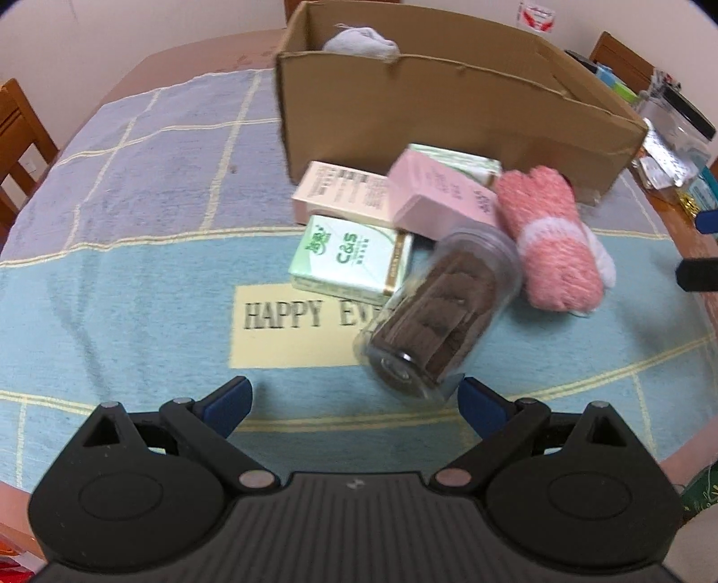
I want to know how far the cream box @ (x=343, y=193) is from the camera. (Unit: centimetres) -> approx. 20.1 cm
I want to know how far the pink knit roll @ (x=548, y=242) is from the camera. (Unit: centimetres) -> approx. 13.0 cm
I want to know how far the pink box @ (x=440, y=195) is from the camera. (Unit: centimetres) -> approx. 16.7 cm
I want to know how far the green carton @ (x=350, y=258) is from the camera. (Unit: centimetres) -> approx. 18.4 cm
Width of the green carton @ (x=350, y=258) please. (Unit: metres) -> approx. 0.062 m
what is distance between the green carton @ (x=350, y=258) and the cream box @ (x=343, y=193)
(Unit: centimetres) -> approx. 4.7 cm
